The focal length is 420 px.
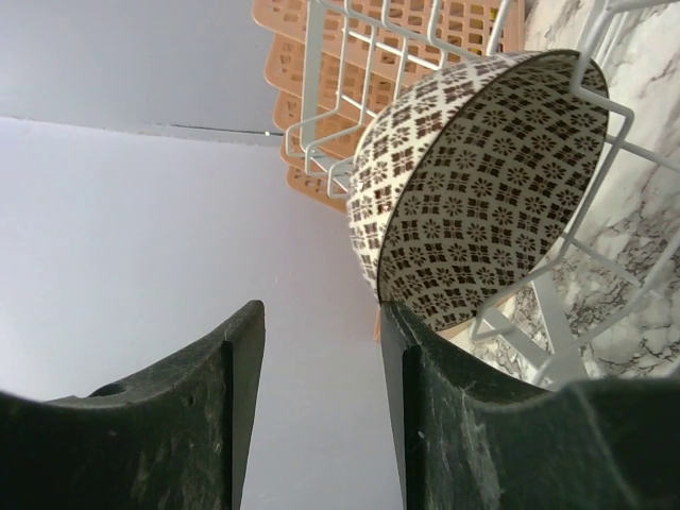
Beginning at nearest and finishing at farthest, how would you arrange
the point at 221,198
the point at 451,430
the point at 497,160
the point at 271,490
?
the point at 451,430, the point at 497,160, the point at 271,490, the point at 221,198

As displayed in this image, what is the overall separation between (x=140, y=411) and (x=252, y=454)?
0.580 meters

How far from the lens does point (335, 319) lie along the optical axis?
63.7 cm

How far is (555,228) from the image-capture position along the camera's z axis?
0.190 meters

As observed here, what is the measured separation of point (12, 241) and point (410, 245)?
0.759 m

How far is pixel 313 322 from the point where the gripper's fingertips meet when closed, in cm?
49.4

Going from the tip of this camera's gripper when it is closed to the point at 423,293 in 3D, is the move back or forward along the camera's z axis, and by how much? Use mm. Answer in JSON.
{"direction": "forward", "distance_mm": 38}

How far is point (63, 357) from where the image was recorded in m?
0.614

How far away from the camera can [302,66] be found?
0.498 m

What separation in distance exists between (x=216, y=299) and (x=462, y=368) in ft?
1.981

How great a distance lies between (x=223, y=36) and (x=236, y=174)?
9.14 inches

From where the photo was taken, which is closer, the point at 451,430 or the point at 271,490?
the point at 451,430

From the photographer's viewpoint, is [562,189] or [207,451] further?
[562,189]

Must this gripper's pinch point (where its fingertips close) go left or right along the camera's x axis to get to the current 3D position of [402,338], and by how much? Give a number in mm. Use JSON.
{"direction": "right", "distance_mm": 22}

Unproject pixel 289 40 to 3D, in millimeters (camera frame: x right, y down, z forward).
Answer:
(-64, -265, 510)

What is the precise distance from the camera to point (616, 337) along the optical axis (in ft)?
0.658

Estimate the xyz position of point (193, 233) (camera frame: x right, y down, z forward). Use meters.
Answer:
(-0.244, -0.039, 0.687)

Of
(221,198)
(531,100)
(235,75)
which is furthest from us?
(221,198)

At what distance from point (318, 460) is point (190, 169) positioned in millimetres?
517

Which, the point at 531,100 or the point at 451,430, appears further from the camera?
the point at 531,100

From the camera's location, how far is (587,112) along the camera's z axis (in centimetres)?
15.7

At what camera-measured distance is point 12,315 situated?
2.092 feet

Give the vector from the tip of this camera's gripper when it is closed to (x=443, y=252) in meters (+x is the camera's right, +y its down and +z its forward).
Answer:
(0.054, -0.020, 0.045)

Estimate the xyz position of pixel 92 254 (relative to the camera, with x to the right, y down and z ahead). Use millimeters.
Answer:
(-405, -4, 674)

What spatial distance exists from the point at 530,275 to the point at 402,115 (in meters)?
0.108

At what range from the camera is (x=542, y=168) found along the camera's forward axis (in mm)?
180

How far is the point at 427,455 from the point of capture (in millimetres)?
80
